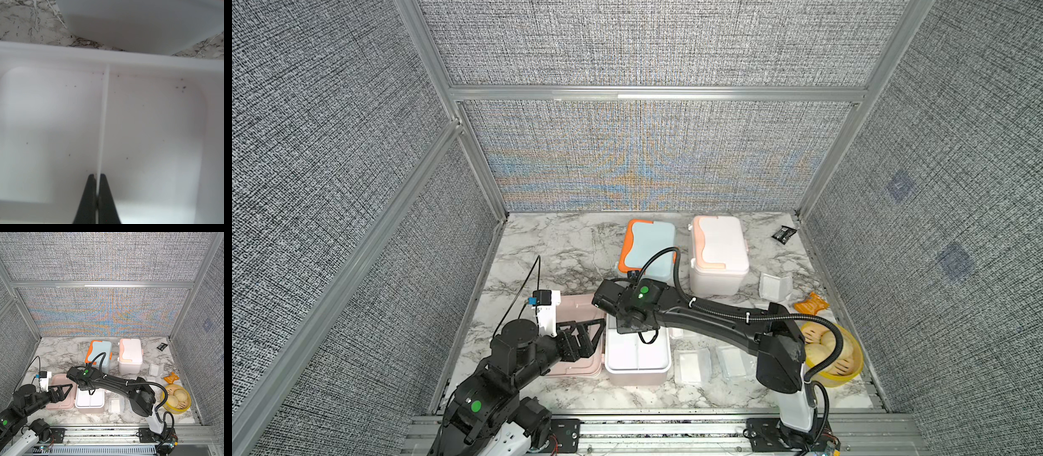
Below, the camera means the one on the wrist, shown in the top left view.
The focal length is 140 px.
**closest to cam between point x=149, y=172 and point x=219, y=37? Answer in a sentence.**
Point x=149, y=172 is the nearer one.

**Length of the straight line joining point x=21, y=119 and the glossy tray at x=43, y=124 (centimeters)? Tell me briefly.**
About 1.5 cm apart.

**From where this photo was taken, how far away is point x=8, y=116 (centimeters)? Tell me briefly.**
Around 9.0 cm.

